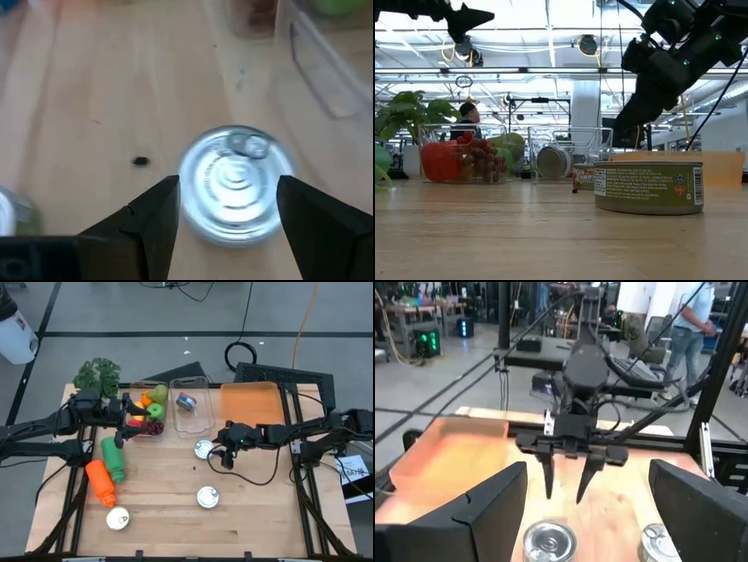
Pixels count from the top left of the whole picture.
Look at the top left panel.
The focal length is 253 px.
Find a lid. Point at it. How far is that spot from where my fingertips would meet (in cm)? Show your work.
Where the fingertips would meet: pixel (227, 184), depth ≈ 10.9 cm
Lid: pixel (237, 183), depth ≈ 16.5 cm
Ahead = object depth - fingertip depth = 16.5 - 10.9 = 5.6 cm
Right of the fingertips ≈ 1.2 cm
Down from the fingertips ≈ 0.9 cm
Distance = sqrt(ahead^2 + right^2 + down^2) = sqrt(5.6^2 + 1.2^2 + 0.9^2) = 5.8 cm
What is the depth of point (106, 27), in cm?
31.4
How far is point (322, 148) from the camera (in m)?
0.213
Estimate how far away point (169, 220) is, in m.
0.084
